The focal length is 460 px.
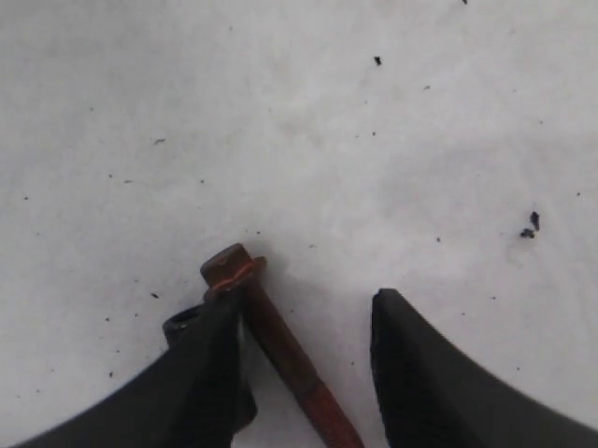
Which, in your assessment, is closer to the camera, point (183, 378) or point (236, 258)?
point (183, 378)

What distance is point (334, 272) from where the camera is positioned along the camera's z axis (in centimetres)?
14.1

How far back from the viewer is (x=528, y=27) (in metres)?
0.137

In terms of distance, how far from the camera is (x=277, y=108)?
13.8cm

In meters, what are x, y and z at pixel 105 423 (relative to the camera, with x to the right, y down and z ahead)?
(-0.028, 0.032, 0.066)

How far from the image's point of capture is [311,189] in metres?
0.139

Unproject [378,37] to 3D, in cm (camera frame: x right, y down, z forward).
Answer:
(2.2, -5.0, 13.7)

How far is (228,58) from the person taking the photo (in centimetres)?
13.7

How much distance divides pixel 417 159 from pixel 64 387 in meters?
0.129

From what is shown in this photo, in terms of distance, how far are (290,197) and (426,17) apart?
0.067 metres

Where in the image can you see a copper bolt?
(270,341)

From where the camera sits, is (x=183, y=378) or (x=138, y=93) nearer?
(x=183, y=378)

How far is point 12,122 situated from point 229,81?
0.065 metres

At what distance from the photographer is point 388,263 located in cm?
14.1

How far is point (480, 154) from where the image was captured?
139 mm

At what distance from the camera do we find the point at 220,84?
0.137 m

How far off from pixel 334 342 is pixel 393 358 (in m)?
0.046

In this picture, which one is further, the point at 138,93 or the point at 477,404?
the point at 138,93
